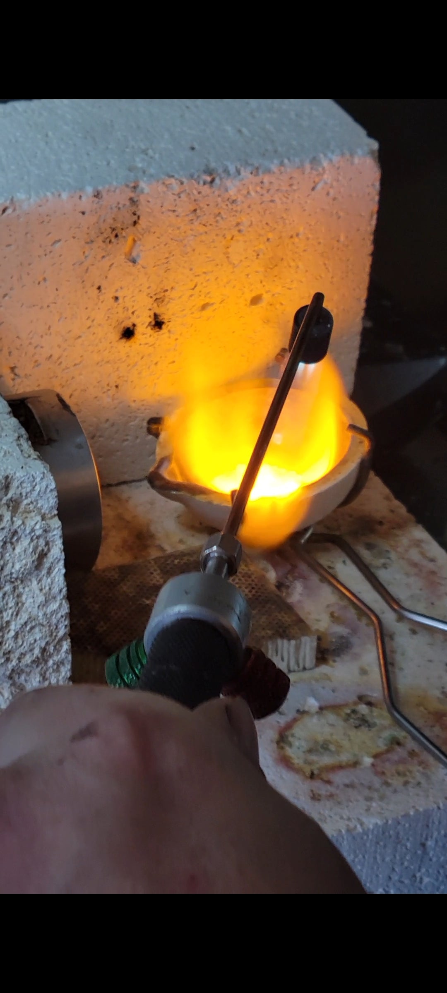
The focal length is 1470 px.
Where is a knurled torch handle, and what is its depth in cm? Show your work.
Pixel: (189, 663)
Endpoints: (141, 675), (234, 651)
Size in the image = √((234 − 141)² + (675 − 651)²) = 96 px
True size ≈ 2.8 cm
Distance = focal length × true size ÷ size in the image = 1470 × 2.8 ÷ 96 = 42.9 cm
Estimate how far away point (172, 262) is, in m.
0.62
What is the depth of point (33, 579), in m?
0.52
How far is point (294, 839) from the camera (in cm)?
36.0
